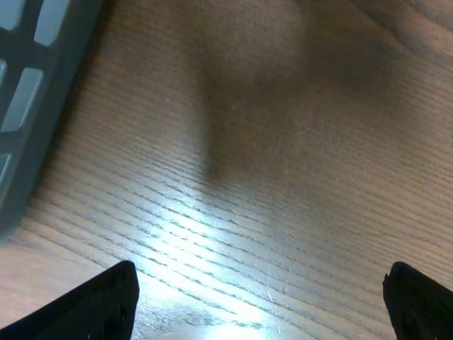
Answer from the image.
left or right from the jaws to the grey basket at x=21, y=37 - left
gripper approach offset of the grey basket - 2.0 inches
